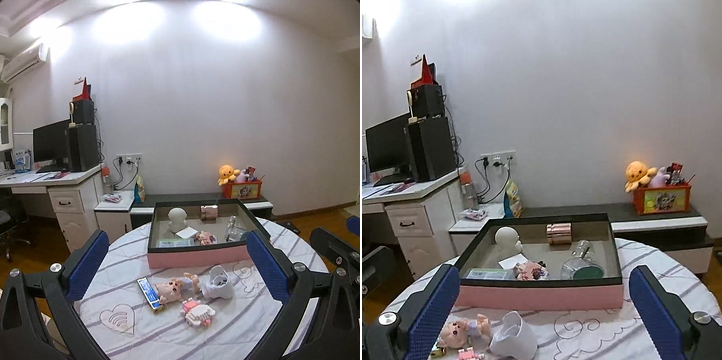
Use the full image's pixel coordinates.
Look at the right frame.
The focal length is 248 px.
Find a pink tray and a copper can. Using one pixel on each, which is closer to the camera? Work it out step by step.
Pink tray: pixel (540, 297), depth ≈ 33.5 cm
Copper can: pixel (558, 232), depth ≈ 50.1 cm
Comparison: 33.5 < 50.1
Closer: pink tray
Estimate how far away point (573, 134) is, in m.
1.40
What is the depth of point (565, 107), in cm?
135.3
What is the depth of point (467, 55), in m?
1.33
